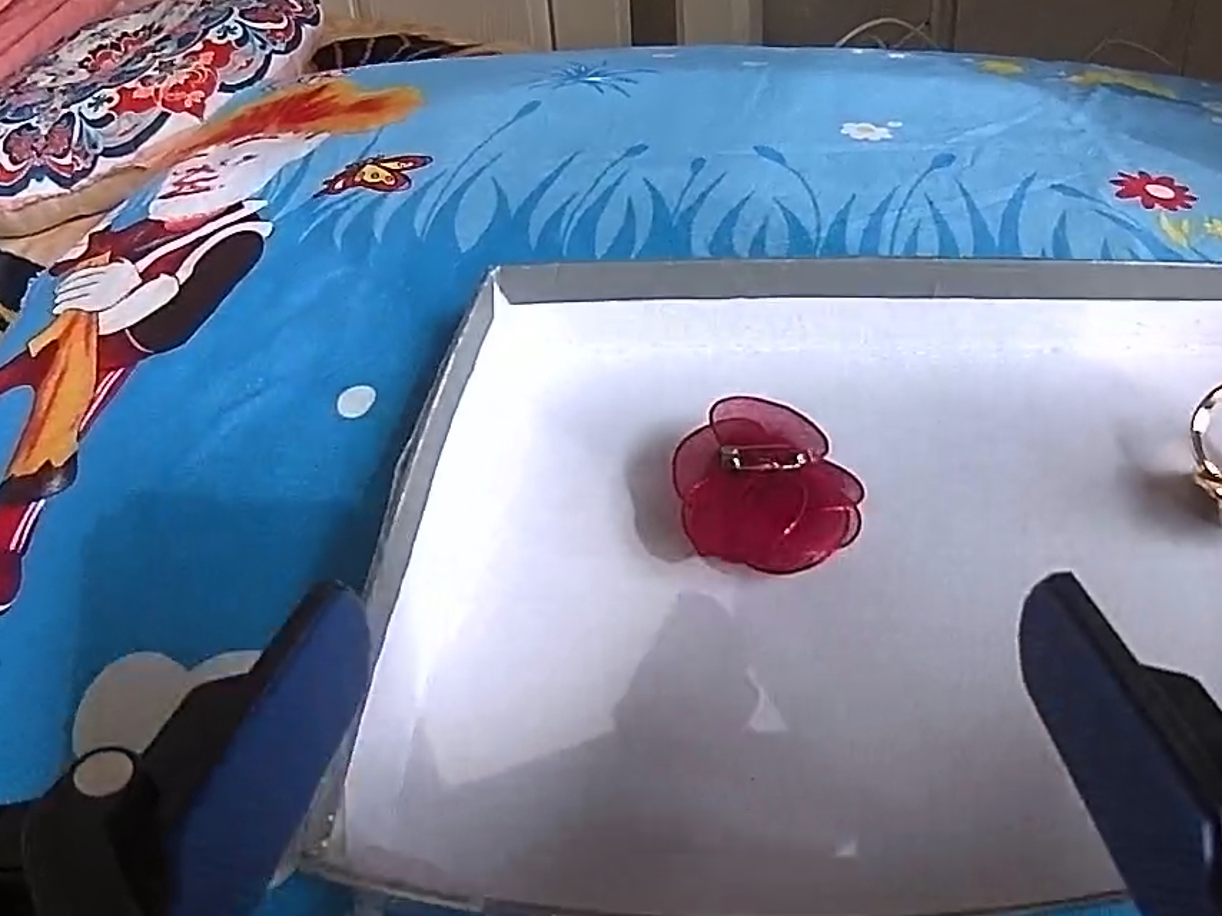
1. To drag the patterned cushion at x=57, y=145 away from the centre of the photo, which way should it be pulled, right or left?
left
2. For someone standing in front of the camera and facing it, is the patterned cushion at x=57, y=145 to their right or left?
right
